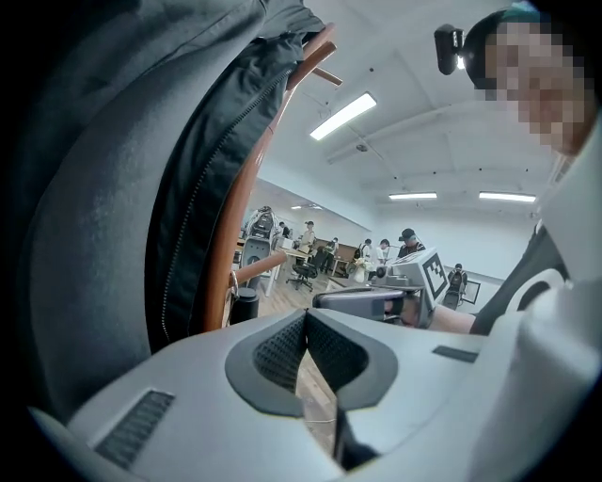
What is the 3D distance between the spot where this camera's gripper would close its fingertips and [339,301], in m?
0.05

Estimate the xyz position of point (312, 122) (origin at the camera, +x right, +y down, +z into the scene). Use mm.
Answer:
(195, -2288, 2312)

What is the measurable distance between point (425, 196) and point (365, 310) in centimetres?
380.8

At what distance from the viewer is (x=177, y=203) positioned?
0.299 feet

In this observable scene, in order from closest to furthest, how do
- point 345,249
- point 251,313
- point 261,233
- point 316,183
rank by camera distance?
point 251,313 < point 261,233 < point 316,183 < point 345,249

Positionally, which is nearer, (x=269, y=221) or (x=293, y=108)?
(x=269, y=221)

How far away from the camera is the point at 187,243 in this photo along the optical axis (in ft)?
0.33

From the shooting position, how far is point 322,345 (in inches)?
3.06

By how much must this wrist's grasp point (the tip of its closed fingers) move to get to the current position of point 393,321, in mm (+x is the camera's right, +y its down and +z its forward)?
(110, 52, 41)

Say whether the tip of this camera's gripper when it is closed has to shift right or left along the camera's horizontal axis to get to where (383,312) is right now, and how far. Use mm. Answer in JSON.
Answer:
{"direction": "right", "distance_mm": 87}

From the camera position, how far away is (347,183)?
4040mm

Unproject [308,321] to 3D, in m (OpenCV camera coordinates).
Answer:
(0.004, 0.058, 0.093)

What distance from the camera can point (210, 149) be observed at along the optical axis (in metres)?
0.10

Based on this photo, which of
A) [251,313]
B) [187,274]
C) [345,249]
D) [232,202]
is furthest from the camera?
[345,249]

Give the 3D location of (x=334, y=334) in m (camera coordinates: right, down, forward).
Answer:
(0.017, 0.052, 0.068)

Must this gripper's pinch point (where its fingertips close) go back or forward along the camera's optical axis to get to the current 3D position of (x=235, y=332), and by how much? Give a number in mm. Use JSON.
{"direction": "back", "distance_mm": 47}

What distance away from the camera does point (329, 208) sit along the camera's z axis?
389.3 cm

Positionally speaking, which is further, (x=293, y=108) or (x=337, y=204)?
(x=337, y=204)

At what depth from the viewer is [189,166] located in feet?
0.30

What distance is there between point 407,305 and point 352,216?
4.49 meters

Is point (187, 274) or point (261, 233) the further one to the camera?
point (261, 233)

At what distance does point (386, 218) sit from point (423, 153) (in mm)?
2686

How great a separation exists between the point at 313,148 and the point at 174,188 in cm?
398.4

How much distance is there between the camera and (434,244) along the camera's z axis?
3.17 m

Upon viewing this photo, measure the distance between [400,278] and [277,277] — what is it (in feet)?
11.32

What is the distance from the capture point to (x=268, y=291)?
232.0 centimetres

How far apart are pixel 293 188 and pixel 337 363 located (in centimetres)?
353.3
